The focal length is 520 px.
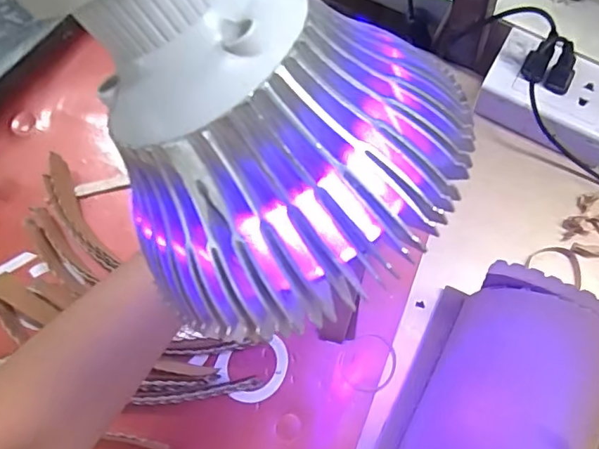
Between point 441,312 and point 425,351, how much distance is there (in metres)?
0.034

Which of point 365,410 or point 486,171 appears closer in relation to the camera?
point 365,410

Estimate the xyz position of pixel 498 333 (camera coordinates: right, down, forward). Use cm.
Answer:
(12.1, 6.6, 29.4)

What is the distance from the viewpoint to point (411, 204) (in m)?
0.106

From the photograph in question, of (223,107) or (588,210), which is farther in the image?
(588,210)

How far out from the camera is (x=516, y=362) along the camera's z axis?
27.2 centimetres

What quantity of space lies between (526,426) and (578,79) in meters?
0.304

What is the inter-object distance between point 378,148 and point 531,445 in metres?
0.222

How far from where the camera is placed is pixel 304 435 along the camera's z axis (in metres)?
0.375

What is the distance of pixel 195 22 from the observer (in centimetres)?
10.2

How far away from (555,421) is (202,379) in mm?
253

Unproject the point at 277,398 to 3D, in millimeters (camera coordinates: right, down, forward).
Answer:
(-15, 132, 390)

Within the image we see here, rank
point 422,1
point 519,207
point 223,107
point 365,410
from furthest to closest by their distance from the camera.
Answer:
point 422,1 → point 519,207 → point 365,410 → point 223,107

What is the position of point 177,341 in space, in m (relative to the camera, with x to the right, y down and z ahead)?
(-0.087, 0.089, 0.405)

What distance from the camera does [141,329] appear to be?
0.312m

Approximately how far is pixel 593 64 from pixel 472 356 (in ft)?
0.929

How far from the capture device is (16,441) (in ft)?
0.915

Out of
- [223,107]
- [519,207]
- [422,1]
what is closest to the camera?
[223,107]

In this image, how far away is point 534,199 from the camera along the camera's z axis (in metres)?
0.424

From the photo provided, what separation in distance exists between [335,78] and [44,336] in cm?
25.5

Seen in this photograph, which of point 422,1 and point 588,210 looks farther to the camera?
point 422,1

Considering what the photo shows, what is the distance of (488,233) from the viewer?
0.419m

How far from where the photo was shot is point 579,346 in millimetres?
256
